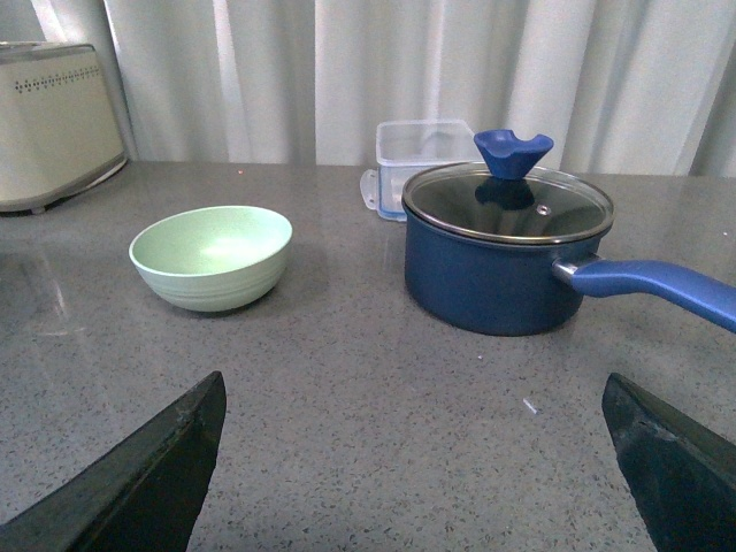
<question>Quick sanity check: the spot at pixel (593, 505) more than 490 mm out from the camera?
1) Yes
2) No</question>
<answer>2</answer>
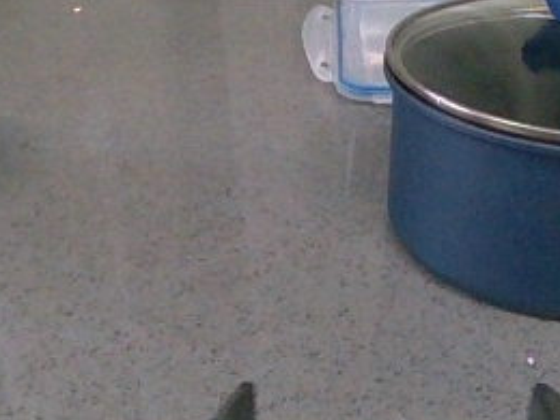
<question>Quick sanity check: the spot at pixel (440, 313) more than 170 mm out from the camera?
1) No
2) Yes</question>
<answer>2</answer>
